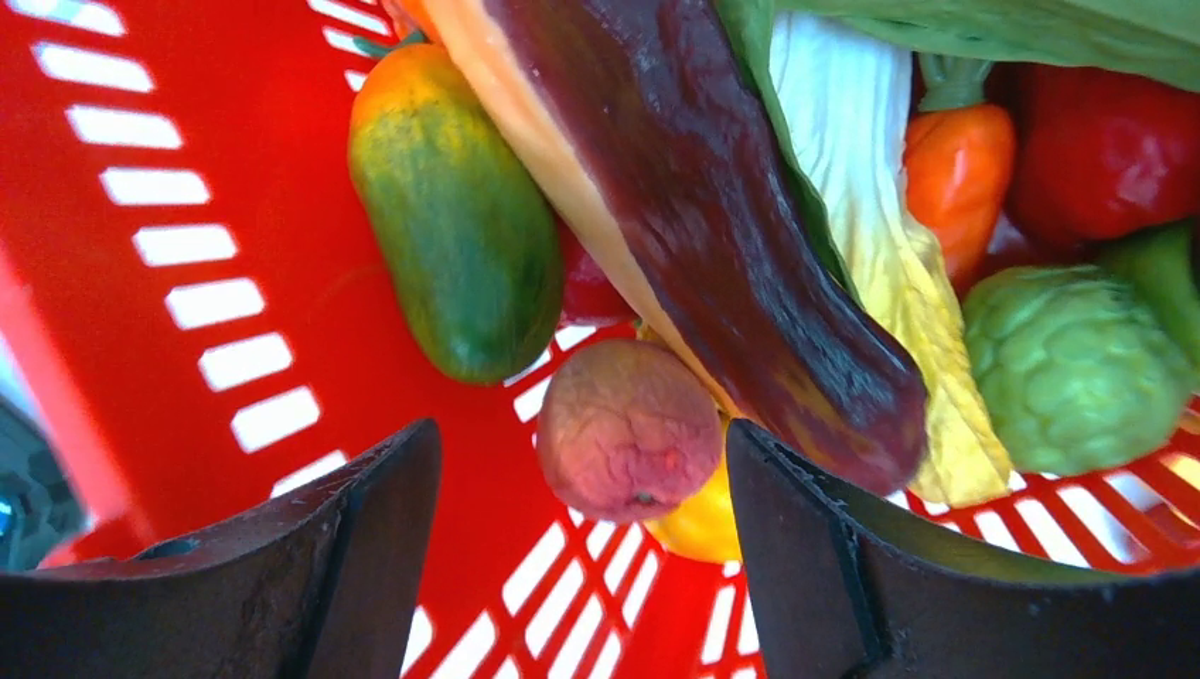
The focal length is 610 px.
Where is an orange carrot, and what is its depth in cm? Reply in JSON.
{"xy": [960, 163], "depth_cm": 22.7}
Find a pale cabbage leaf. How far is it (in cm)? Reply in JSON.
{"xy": [863, 255], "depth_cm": 19.5}
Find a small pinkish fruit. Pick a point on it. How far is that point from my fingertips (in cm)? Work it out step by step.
Where the fingertips would meet: at (583, 428), depth ~ 14.9 cm
Small pinkish fruit: at (629, 429), depth ~ 19.1 cm
Forward = object depth - fingertip depth = 19.1 - 14.9 = 4.2 cm
Right of the fingertips ~ 1.3 cm
Down from the fingertips ~ 0.6 cm
Total distance = sqrt(forward**2 + right**2 + down**2) = sqrt(4.2**2 + 1.3**2 + 0.6**2) = 4.4 cm
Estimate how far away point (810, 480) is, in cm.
10.1
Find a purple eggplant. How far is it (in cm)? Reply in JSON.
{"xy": [708, 212], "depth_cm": 14.2}
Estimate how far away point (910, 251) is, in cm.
20.2
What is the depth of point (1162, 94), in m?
0.18
